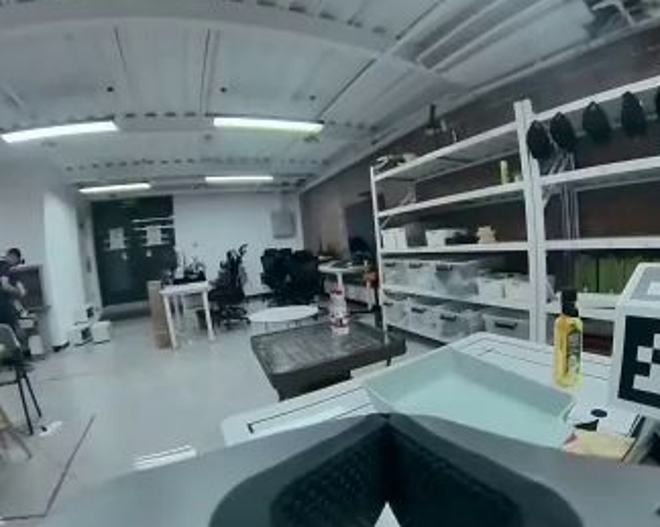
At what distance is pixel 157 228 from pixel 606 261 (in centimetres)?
736.6

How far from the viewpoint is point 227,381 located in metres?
2.860

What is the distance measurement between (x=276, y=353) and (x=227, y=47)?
2.666 metres

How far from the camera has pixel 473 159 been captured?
269.9cm

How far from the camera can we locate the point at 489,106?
2.623 meters

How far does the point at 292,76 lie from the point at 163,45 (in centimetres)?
131.1

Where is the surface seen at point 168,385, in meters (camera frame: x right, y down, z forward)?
(-1.620, 1.178, 2.824)

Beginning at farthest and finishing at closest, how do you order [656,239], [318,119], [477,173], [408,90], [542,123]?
[318,119] → [408,90] → [477,173] → [542,123] → [656,239]

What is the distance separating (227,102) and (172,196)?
3.580 m

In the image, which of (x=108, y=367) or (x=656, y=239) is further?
(x=108, y=367)

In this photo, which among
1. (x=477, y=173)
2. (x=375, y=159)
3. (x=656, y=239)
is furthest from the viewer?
(x=375, y=159)

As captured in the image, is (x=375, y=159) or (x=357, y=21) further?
(x=375, y=159)

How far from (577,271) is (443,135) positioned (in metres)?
1.935

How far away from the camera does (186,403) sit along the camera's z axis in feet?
7.995

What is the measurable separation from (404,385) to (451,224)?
10.448 feet

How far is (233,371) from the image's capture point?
10.130 feet

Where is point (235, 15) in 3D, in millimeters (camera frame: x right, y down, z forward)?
(-735, -1752, 1858)

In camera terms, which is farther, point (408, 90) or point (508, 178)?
point (408, 90)

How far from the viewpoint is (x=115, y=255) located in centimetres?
618.7

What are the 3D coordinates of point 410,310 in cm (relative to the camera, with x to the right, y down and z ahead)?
(82.2, 48.8, 306.8)

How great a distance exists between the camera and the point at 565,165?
1969 millimetres

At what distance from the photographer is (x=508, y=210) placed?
2.565 metres

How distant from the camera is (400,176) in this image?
3325 millimetres
